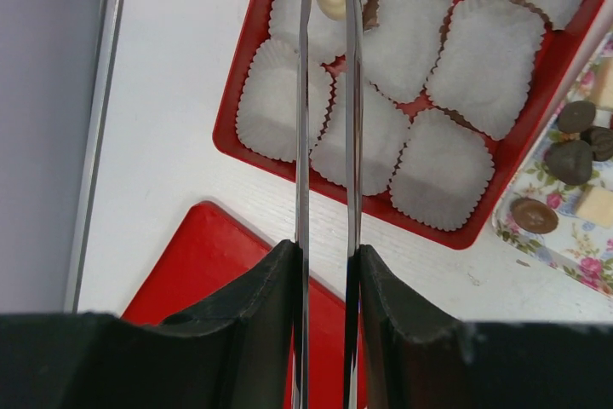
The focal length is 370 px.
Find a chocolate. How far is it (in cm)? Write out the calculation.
Pixel: (569, 155)
Opposite edges: (545, 162), (592, 162)
Span in the image = 592 - 545 = 47 px
Real span ~ 3.3 cm
Depth = focal length * real span / span in the image = 370 * 3.3 / 47 = 26.0 cm
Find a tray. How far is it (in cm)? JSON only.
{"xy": [561, 43], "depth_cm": 24.3}
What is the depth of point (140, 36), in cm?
31.3
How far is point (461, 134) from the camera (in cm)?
27.8
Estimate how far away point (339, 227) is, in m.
0.330
